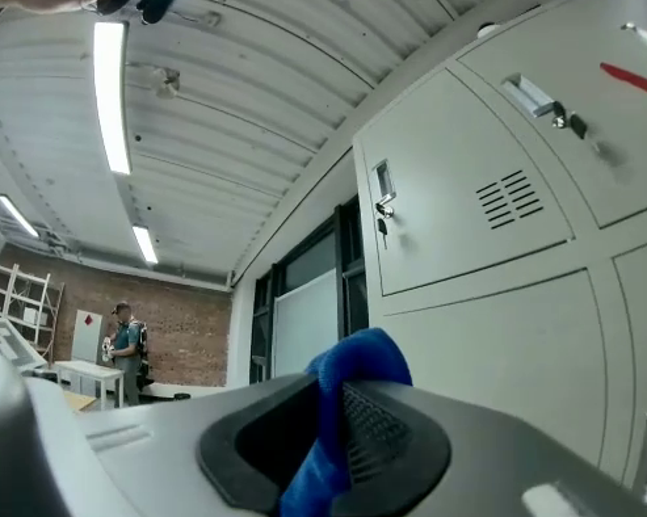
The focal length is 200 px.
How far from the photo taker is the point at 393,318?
0.272m

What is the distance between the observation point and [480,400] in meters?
0.142

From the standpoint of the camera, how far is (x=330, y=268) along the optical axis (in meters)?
2.015

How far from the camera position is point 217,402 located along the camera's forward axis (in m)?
0.060

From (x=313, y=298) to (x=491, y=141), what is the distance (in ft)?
6.403

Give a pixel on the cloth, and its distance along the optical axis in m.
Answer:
(330, 437), 0.082 m

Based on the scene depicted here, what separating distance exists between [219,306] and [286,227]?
2.940 m

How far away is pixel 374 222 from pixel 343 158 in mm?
1315

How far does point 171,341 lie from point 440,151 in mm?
4773

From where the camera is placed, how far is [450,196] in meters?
0.246

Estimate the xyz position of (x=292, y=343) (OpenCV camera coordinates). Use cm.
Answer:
(-37.7, 99.2, 218.6)

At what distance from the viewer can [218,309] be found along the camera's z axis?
4.008 meters

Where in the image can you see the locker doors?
(525, 196)

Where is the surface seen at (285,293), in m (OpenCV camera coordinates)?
(-0.554, 0.499, 2.808)

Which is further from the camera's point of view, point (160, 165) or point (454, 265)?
point (160, 165)

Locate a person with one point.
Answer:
(120, 343)

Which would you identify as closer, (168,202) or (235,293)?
(168,202)

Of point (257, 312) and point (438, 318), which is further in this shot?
point (257, 312)

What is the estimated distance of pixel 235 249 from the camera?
3297mm

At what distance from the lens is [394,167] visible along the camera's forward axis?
0.352 meters
